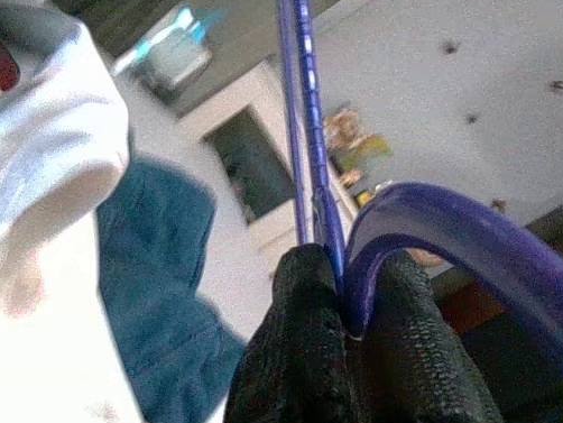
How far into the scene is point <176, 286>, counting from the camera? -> 13.8 inches
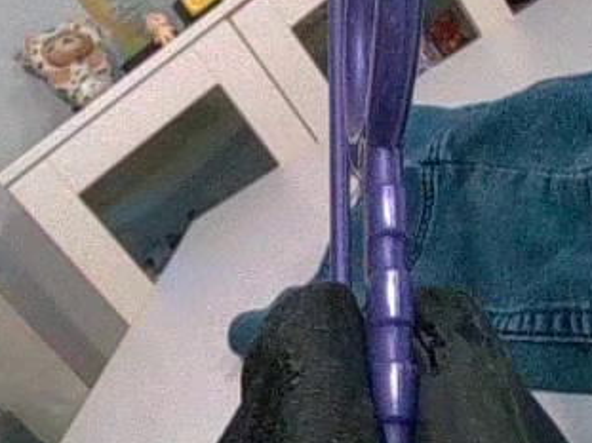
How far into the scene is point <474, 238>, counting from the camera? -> 12.3 inches
